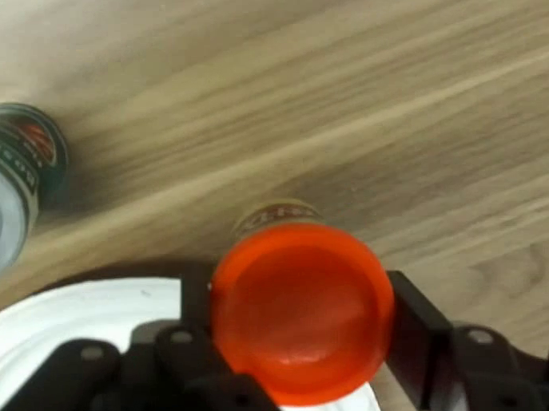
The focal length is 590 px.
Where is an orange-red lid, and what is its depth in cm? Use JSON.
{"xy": [303, 294], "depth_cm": 15.3}
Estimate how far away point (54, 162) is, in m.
0.216
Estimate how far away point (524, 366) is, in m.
0.122
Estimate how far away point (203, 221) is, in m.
0.246
